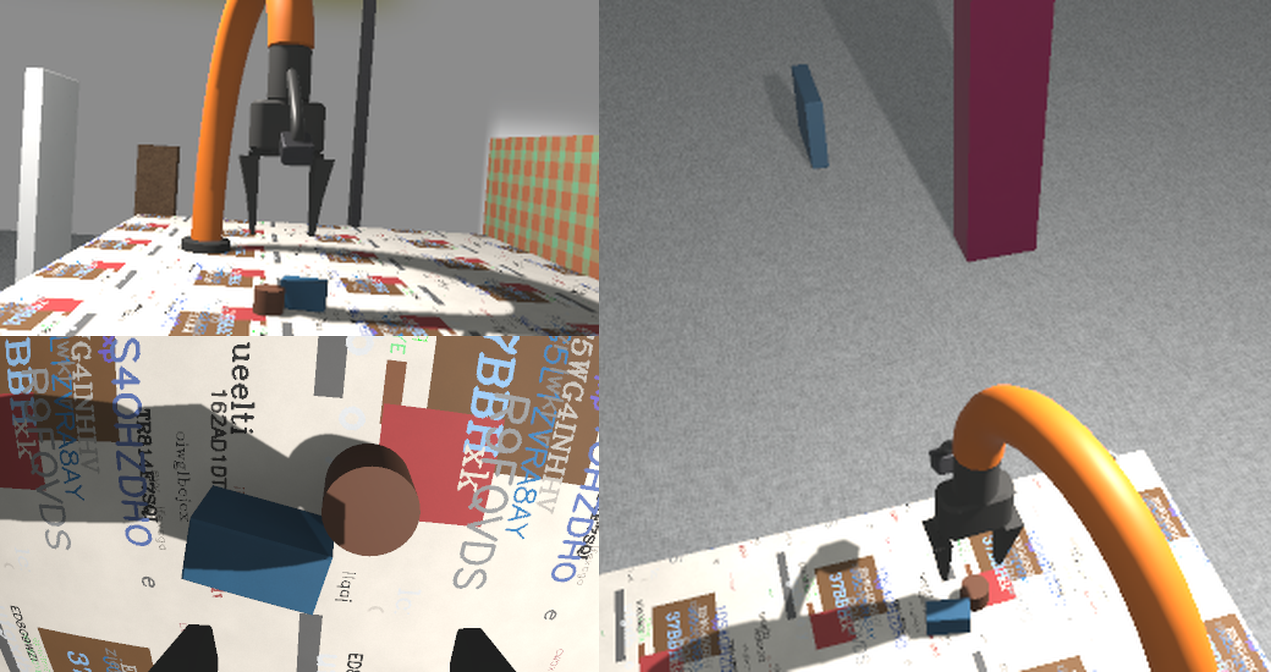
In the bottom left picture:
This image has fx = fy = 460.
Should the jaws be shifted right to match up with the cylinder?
Yes

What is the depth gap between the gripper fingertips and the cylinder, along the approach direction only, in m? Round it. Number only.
0.06

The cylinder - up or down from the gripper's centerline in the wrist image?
up

